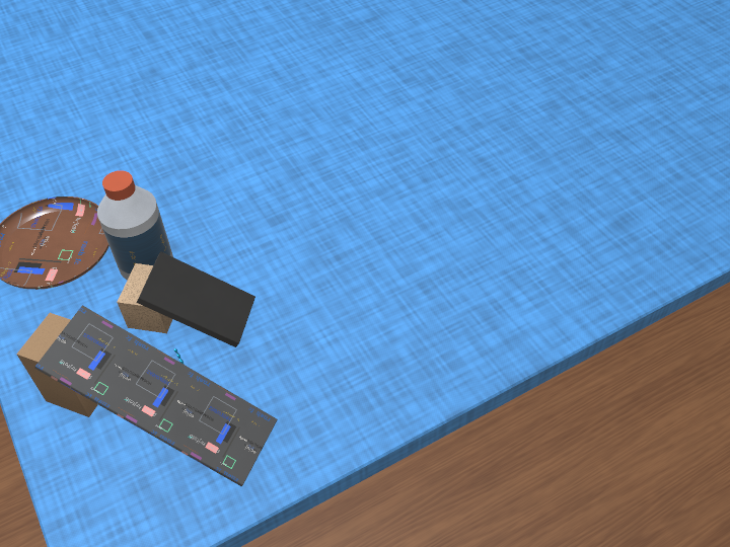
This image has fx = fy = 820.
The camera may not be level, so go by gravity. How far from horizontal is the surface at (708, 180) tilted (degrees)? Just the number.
0

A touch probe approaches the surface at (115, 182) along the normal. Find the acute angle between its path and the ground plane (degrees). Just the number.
90

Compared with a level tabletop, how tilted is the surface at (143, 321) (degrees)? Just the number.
90

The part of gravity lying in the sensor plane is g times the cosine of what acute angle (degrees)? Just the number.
50

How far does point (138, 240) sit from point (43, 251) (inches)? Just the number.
6

